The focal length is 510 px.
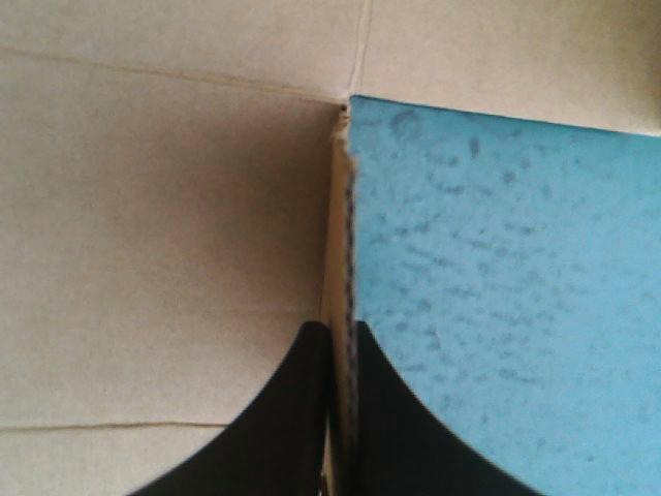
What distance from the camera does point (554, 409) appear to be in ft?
0.600

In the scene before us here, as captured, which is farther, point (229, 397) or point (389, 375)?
point (229, 397)

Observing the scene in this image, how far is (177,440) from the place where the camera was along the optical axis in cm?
15.0

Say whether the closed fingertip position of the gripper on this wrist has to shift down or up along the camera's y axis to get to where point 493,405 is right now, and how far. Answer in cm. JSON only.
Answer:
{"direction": "down", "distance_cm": 3.0}

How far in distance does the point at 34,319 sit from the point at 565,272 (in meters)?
0.162

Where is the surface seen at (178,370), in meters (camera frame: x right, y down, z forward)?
(-0.043, 0.042, 0.145)

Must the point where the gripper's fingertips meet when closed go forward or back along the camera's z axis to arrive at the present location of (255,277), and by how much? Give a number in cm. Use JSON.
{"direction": "forward", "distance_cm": 2.4}

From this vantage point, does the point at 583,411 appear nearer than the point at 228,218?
No

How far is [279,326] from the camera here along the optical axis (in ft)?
0.495

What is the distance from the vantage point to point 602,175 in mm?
169

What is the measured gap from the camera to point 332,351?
0.105 m

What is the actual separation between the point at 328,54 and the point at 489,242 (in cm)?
7.7

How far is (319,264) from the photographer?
0.495 feet

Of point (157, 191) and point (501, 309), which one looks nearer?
point (157, 191)

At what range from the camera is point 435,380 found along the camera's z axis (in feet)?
0.552

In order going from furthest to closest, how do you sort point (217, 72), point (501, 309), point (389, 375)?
point (501, 309)
point (217, 72)
point (389, 375)

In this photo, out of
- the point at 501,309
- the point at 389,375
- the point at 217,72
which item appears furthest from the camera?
the point at 501,309

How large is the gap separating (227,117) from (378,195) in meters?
0.049

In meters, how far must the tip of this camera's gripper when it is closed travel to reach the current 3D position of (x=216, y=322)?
0.041

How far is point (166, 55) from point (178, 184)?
0.108 feet

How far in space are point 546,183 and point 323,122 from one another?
3.00 inches

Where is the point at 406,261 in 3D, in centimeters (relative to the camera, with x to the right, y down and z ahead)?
(2.4, 1.2, 15.8)

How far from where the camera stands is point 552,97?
157 mm

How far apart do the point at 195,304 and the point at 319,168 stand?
0.052 metres

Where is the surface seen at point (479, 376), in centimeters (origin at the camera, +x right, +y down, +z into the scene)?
(5.1, 5.1, 17.2)

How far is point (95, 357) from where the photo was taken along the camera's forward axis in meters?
0.139

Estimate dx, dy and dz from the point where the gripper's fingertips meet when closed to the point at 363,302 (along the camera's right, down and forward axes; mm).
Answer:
(9, -8, 34)
